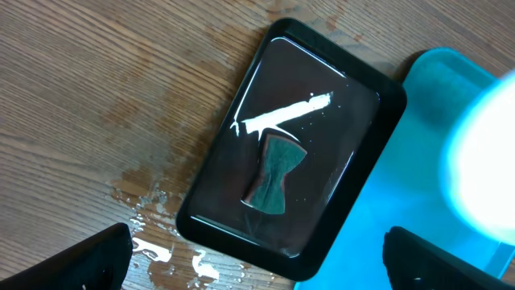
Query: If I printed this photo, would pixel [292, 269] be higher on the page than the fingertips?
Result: No.
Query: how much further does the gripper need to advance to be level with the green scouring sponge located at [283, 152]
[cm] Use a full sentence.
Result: To be level with the green scouring sponge located at [283, 152], the gripper must still advance 20.2 centimeters.
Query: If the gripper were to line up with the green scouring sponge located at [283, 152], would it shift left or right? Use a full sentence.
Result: Compared with the jaws, the green scouring sponge located at [283, 152] is off to the right.
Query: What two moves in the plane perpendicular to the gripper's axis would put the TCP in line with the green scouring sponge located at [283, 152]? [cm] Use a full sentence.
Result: In the gripper frame, pointing the fingers straight at the green scouring sponge located at [283, 152] calls for a shift of 3.0 centimeters to the right and 7.1 centimeters down.
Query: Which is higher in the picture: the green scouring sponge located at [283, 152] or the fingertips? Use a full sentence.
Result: The green scouring sponge located at [283, 152] is higher in the picture.
